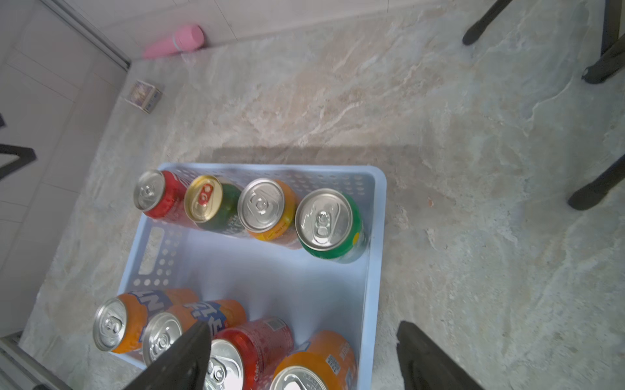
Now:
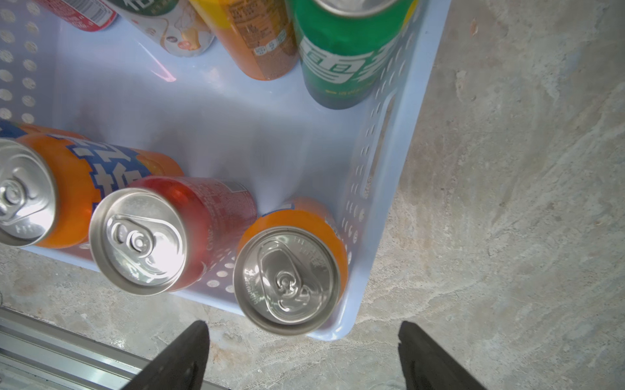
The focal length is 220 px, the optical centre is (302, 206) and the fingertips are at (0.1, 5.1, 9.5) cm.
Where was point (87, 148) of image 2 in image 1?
[198, 310]
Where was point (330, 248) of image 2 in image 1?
[325, 383]
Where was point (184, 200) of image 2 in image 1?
[243, 345]
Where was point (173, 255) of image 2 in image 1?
[235, 383]
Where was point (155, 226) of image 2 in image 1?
[227, 363]
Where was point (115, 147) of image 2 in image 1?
[209, 304]
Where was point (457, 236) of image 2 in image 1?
[471, 367]
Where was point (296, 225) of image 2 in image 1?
[305, 365]
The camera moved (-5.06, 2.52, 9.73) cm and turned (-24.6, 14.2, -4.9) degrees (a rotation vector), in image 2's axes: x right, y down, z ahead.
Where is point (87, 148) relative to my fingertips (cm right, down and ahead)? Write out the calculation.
In image 1: (198, 310)
Lens distortion: small, but non-square pixels can throw off triangulation
Depth ~ 13.9 cm
Right of the camera ~ -13.6 cm
Down from the camera ~ -3.5 cm
From the fingertips = (right, down, depth) - fingertips = (-13.6, -3.5, 13.9) - (0.1, 5.1, 9.5) = (-13.7, -8.6, 4.4) cm
If I closed now, would that point be between the fingertips? no
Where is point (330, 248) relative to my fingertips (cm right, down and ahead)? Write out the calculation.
In image 1: (325, 383)
Lens distortion: small
Without the rotation = (325, 383) rotated by (24.6, -14.2, 4.9) degrees = (261, 262)
Disparity in x = 261 - 330 = -69 px
Pixels from centre = 261 - 302 = -41 px
Depth = (focal length * move right - pixels from centre * move ahead) / disparity = (220 * (-5.06) - (-41) * 9.73) / (-69) = (-1113.2 - (-398.93)) / (-69) = -714.27 / (-69) = 10.4 cm
Right of the camera = (x - centre x) * depth / focal length = (330 - 302) * 10.4 / 220 = 1.3 cm
Down from the camera = (y - centre y) * depth / focal length = (248 - 206) * 10.4 / 220 = 2.0 cm
From the fingertips = (right, down, depth) - fingertips = (1.3, 2.0, 10.4) - (0.1, 5.1, 9.5) = (1.2, -3.1, 0.9) cm
If I closed now, would that point be between the fingertips? no
